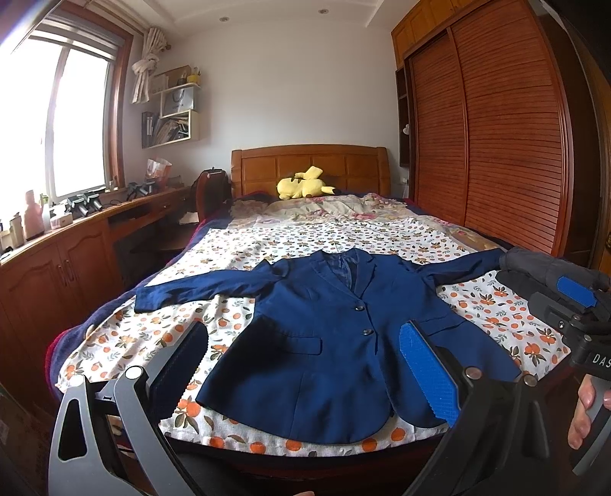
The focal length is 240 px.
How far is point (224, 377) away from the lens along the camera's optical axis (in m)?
0.31

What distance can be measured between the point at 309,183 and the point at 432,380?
197.1 cm

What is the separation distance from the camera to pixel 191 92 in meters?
1.62

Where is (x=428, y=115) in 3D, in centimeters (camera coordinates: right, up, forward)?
(96.1, 109.4, 137.4)

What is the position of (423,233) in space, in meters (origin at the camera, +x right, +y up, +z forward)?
(0.585, 0.114, 1.037)

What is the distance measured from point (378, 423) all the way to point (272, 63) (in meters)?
2.67

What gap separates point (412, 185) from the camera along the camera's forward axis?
1.80 meters

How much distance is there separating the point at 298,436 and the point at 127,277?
1422mm

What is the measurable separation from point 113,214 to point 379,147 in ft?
7.53

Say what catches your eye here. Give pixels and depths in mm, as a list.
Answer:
- headboard (308,161): 2049 mm
- yellow plush toy (302,185): 1923 mm
- navy blazer (325,336): 457 mm

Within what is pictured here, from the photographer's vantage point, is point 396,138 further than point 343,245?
Yes

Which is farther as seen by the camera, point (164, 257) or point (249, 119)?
point (249, 119)

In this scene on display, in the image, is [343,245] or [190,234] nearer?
[343,245]

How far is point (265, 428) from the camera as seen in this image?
24.8cm

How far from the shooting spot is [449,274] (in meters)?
0.63

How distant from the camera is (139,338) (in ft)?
1.37

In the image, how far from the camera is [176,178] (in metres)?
2.07

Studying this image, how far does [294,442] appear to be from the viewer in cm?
23.9
